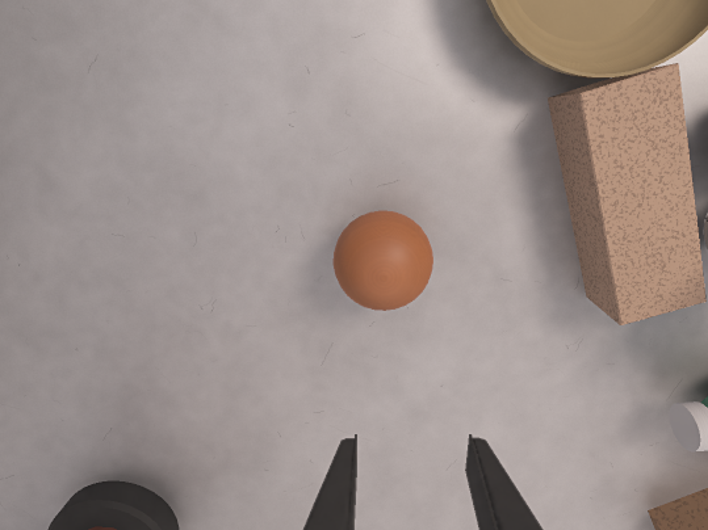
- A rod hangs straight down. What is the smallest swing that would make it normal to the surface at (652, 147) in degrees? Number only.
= 0
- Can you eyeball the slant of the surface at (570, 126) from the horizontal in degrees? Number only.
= 90
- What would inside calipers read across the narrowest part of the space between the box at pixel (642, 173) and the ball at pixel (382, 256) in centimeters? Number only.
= 9.4
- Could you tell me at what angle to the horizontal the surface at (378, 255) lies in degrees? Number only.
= 24
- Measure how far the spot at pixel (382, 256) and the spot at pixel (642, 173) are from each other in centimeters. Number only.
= 14.7
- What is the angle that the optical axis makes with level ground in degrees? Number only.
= 71
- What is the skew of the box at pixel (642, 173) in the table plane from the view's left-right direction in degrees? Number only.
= 72
